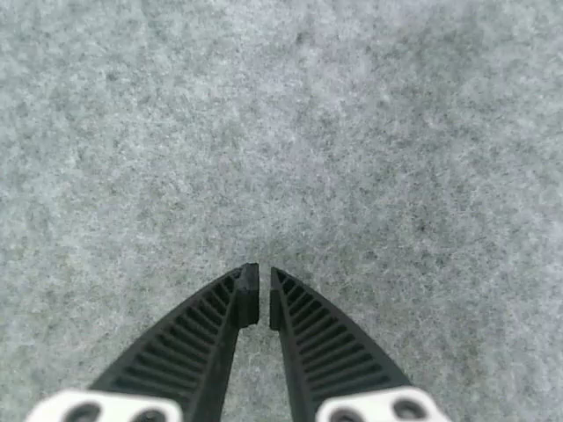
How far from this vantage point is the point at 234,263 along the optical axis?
0.139 metres

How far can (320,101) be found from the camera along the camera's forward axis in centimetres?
14.5

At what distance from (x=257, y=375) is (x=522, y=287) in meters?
0.097

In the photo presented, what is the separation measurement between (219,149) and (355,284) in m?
0.068

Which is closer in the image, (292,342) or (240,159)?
(292,342)

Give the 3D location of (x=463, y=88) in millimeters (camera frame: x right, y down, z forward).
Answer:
(63, -45, 146)

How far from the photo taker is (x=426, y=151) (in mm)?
143

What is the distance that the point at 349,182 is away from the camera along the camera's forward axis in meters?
0.142

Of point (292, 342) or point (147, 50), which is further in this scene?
point (147, 50)

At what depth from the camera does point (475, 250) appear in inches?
5.51

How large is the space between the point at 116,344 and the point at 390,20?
15.1 centimetres

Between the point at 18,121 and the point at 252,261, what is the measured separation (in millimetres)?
99

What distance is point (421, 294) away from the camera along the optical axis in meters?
0.138

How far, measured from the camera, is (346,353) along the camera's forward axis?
0.299 feet

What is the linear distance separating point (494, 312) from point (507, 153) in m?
0.057

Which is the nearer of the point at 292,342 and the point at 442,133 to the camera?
the point at 292,342

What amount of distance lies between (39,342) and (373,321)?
0.377 feet

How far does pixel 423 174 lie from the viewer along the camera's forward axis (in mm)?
143

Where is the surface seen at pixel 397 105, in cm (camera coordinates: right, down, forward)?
(3.9, -3.8, 14.5)

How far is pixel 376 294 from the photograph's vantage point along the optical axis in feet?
0.454

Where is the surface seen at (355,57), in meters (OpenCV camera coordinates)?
(0.024, -0.057, 0.147)
